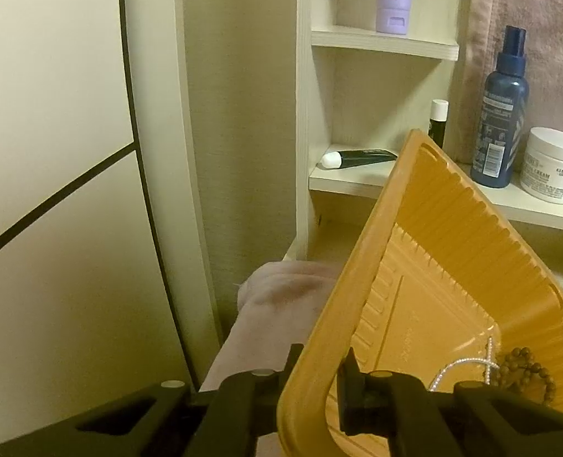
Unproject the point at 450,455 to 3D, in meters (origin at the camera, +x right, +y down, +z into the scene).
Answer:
(0.029, 0.039, 0.059)

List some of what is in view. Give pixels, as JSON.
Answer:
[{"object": "orange tray", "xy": [390, 214]}, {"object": "dark bead bracelet", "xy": [522, 374]}]

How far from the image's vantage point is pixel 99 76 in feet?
1.189

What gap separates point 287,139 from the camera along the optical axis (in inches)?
17.80

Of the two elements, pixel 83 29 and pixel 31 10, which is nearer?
pixel 31 10

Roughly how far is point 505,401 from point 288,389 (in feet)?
0.167

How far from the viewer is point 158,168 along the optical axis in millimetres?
461

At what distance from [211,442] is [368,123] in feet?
1.310

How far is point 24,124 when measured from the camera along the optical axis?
0.295 m

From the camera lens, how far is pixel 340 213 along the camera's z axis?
451mm

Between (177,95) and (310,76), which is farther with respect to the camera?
(177,95)

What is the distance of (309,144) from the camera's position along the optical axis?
35.4 cm

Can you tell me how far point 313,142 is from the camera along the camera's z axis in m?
0.364

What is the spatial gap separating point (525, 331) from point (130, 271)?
0.431 meters

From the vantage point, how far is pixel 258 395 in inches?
3.55

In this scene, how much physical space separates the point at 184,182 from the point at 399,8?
0.968 feet

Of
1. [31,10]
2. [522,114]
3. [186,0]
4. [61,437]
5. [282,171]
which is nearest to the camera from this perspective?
[61,437]

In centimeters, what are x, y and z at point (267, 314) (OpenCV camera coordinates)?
(-1.3, 7.2, 34.1)
